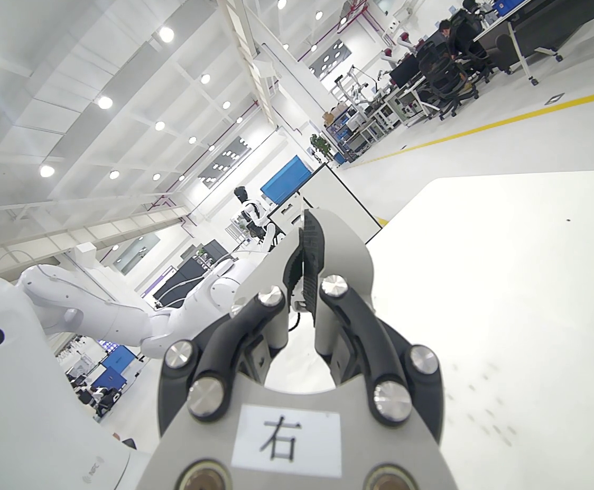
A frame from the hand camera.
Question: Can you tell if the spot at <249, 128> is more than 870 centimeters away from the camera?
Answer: no

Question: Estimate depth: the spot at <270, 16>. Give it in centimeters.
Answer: roughly 422.7 centimeters

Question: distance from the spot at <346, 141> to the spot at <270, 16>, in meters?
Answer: roughly 2.992 meters

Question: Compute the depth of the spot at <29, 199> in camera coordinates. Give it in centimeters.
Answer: roughly 346.6 centimeters

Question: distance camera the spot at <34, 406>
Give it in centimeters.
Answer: roughly 31.8 centimeters

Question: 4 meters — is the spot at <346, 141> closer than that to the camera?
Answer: no

